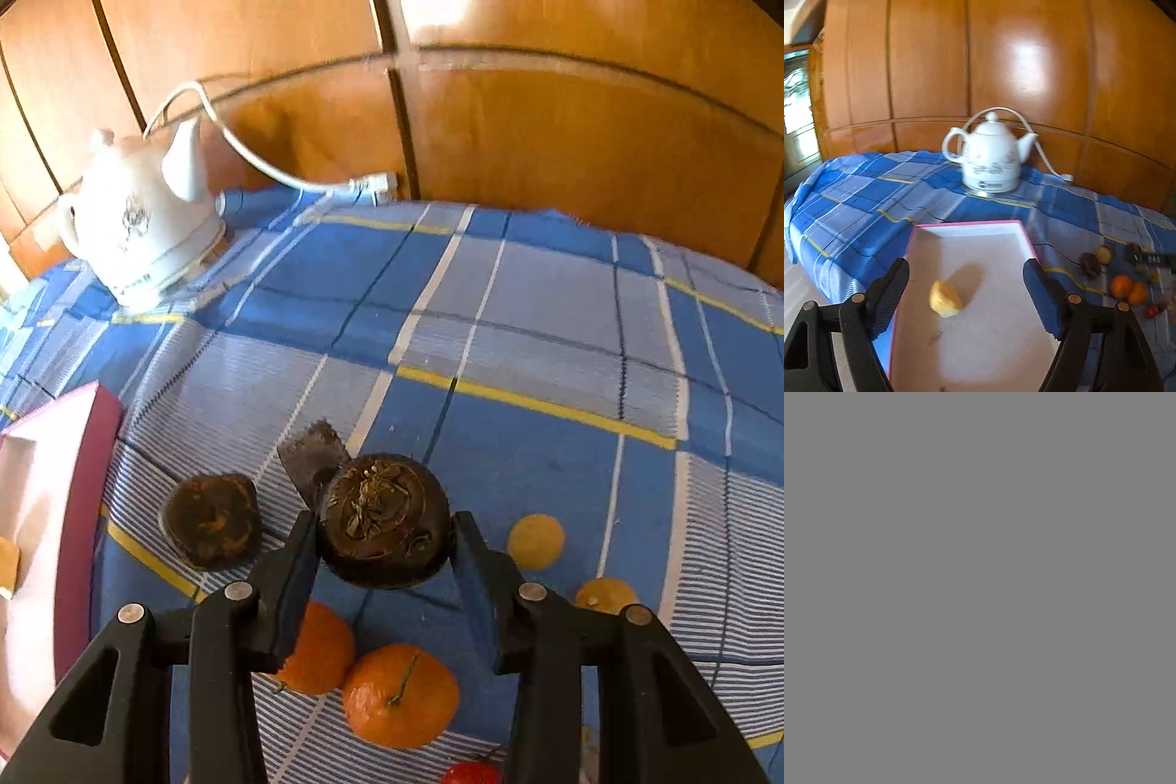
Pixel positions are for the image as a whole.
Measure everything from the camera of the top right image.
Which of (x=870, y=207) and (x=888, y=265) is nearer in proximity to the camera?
(x=888, y=265)

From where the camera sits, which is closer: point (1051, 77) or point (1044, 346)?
point (1044, 346)

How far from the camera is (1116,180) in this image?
0.491 meters

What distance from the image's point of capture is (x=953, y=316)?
0.653ft

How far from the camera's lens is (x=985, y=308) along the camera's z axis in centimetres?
21.2

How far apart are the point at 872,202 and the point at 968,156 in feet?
0.917

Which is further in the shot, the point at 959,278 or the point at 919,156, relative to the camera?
the point at 919,156

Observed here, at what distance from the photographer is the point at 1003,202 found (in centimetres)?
43.1

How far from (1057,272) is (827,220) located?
1.727 feet

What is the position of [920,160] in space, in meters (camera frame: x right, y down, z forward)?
(-0.229, -0.142, 0.690)

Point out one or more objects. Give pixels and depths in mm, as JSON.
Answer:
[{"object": "white electric kettle", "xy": [991, 157], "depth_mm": 417}, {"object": "table", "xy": [861, 196], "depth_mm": 465}, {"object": "pink-rimmed white tray", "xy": [967, 225], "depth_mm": 324}]

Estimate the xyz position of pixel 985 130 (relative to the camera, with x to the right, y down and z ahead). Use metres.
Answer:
(0.016, -0.157, 0.424)

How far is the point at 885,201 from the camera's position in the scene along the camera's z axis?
404 mm

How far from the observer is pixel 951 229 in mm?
324

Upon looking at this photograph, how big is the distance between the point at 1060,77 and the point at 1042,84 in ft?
0.194

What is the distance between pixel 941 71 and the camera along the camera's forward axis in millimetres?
549

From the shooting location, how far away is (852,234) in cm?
30.6

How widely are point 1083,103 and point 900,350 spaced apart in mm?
671
